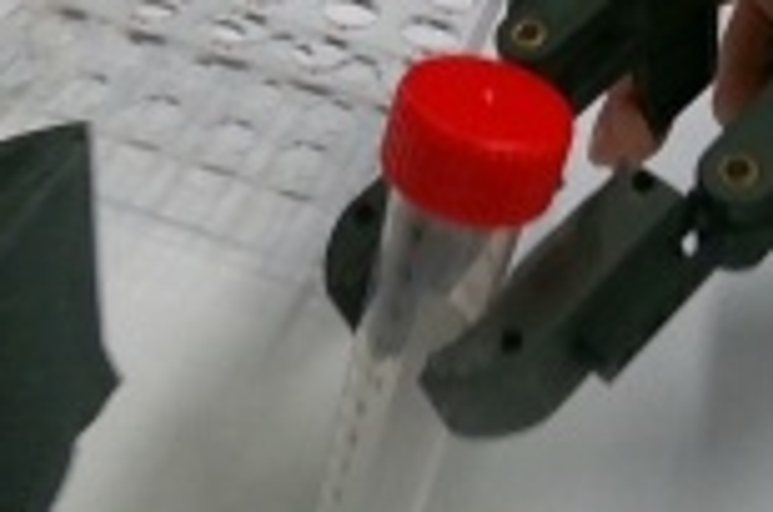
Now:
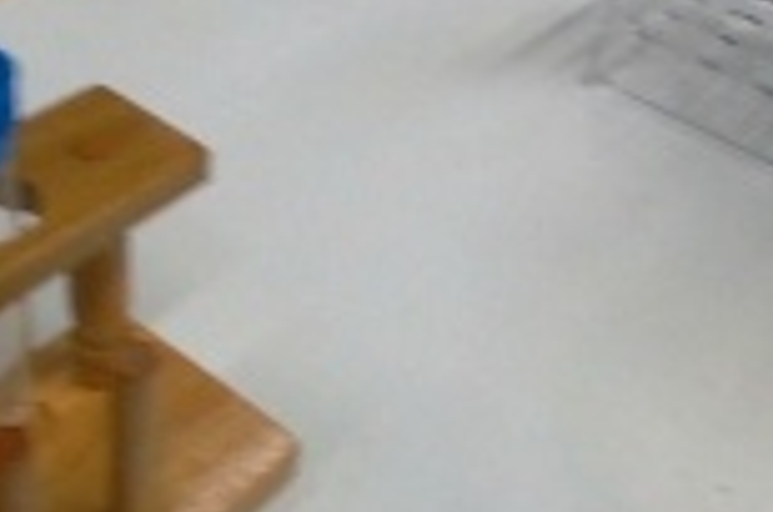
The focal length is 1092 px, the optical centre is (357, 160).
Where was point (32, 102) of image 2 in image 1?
out of view
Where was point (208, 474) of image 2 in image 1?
out of view
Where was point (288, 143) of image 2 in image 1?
out of view
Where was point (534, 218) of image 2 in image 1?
out of view
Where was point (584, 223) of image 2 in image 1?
out of view
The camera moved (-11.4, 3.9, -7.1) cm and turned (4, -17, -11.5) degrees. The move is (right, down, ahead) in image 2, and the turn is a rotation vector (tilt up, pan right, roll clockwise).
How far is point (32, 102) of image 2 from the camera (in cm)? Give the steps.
In image 1: out of view, so can't triangulate
Estimated depth: about 37.7 cm
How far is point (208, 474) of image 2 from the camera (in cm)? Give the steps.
In image 1: out of view, so can't triangulate
Estimated depth: about 24.9 cm
